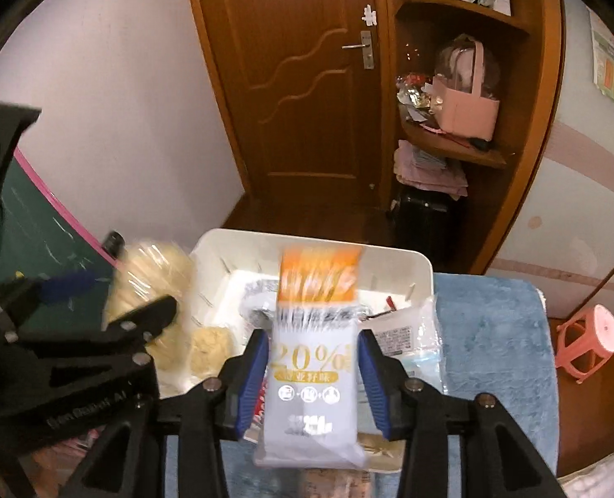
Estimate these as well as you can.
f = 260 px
How far from the spot at (203, 154) is the spot at (470, 256)? (Unit: inches) Digits only.
50.8
What is the distance between the spot at (284, 61) and the spot at (255, 318), measured point to point? (Unit: inches) Digits only.
46.8
Who is nearer to the camera, the spot at (203, 154) or the spot at (470, 256)?
spot at (470, 256)
Which object, the spot at (242, 177) or the spot at (284, 61), has more distance to the camera?
spot at (242, 177)
Where along the depth axis is the spot at (255, 318), counting from the camera? (Unit: inches) Digits only.
11.6
which of the spot at (93, 256) and the spot at (328, 342) does the camera see from farther away
spot at (93, 256)
what's the real distance the spot at (93, 256) to the spot at (328, 342)
(Unit: inches) Digits only.
25.3
